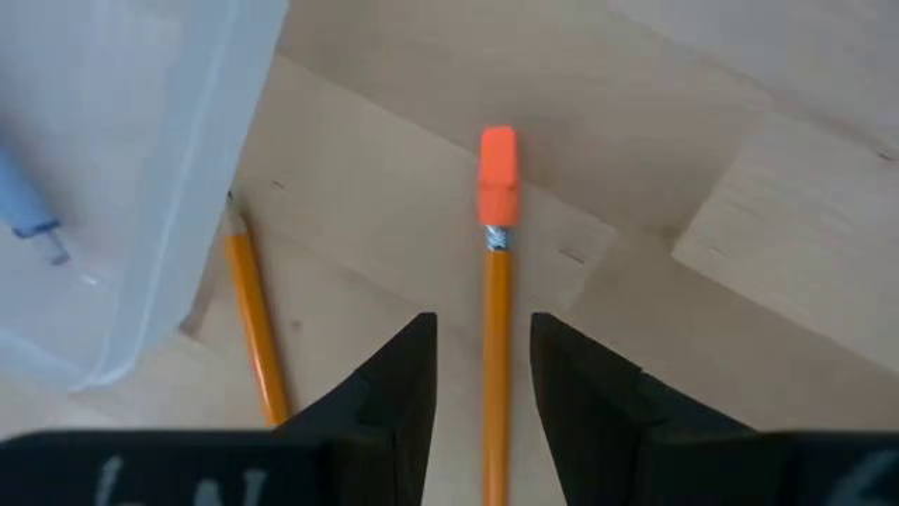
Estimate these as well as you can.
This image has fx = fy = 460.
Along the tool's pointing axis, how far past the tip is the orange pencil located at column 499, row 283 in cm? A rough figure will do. 2 cm
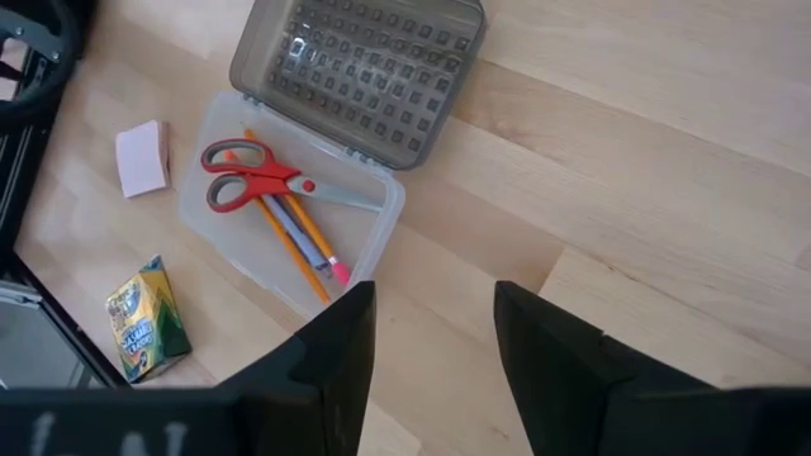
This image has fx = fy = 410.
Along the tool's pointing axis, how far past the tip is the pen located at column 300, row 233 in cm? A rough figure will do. 24 cm
